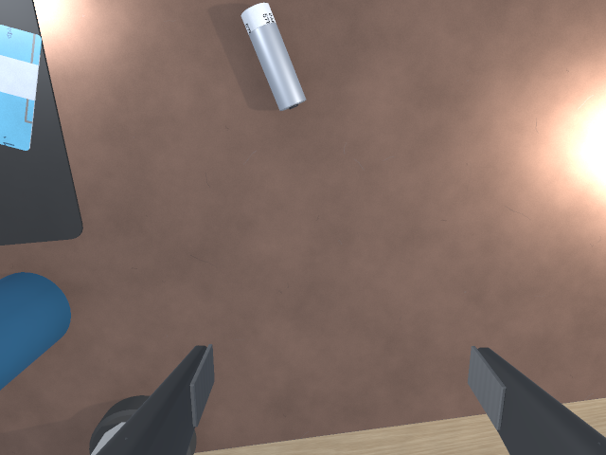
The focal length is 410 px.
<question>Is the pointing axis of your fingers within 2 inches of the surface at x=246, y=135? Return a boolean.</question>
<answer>false</answer>
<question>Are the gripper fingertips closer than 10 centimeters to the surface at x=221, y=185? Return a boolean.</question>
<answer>false</answer>
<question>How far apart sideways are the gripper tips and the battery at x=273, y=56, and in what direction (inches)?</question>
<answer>1.4 inches left</answer>
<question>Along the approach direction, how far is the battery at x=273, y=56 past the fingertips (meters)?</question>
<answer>around 0.202 meters</answer>
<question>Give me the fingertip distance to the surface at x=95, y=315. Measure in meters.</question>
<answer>around 0.308 meters</answer>
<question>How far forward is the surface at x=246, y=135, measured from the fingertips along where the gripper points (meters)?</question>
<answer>around 0.223 meters</answer>
